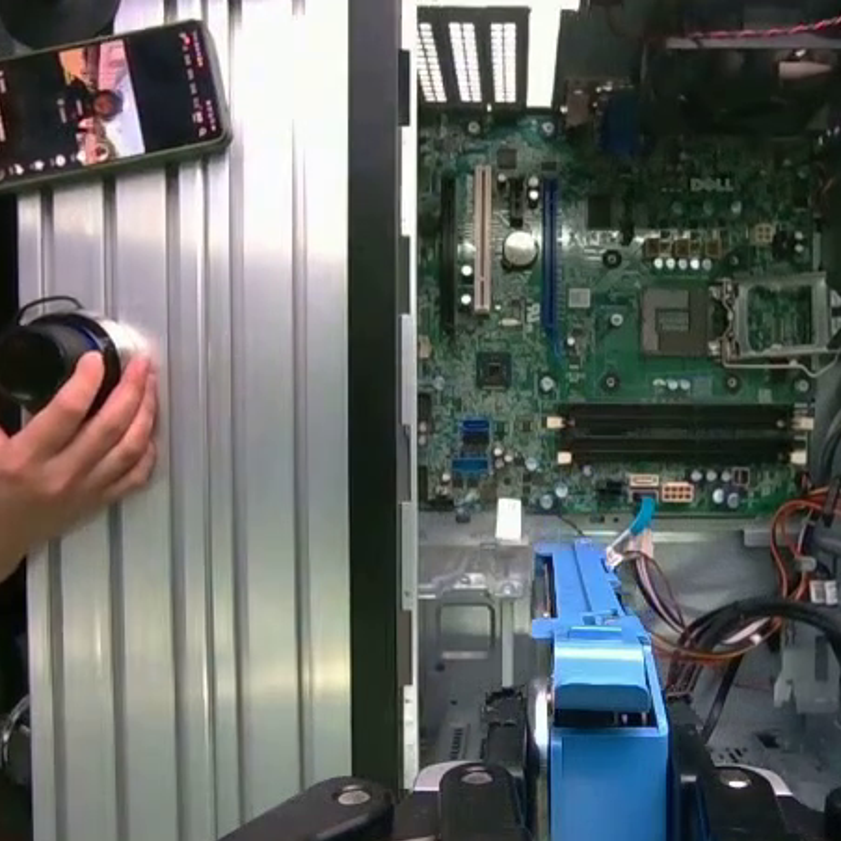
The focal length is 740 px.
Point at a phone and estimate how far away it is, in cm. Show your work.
Pixel: (86, 103)
Edges: (77, 47), (100, 170)
Size in pixels = √((100 − 77)² + (170 − 47)²) = 125 px
Actual size ≈ 7.6 cm
Depth = focal length × actual size / size in pixels = 740 × 7.6 / 125 = 45.0 cm
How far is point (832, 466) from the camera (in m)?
0.469
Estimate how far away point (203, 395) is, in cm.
46.7
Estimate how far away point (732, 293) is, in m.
0.449
